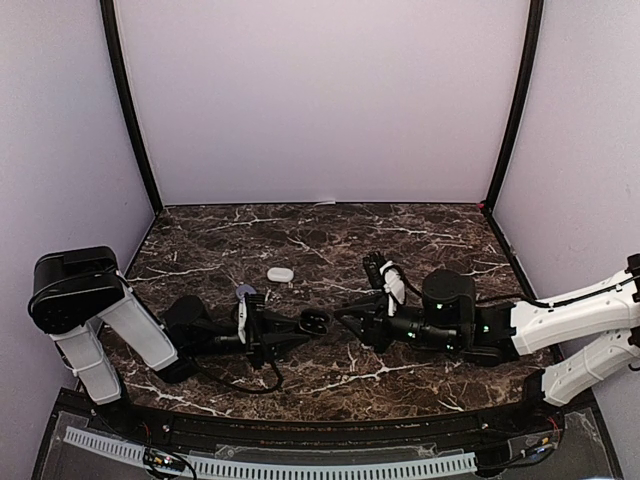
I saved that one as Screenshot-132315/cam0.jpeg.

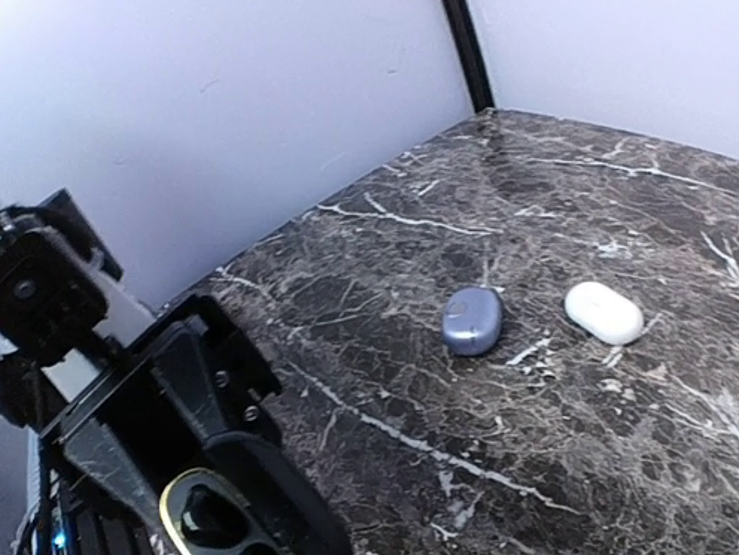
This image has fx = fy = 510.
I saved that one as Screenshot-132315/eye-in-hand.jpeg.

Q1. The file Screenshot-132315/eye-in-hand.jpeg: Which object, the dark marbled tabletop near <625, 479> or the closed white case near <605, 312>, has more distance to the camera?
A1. closed white case

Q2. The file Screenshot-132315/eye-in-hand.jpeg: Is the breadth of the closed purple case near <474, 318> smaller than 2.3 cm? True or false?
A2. false

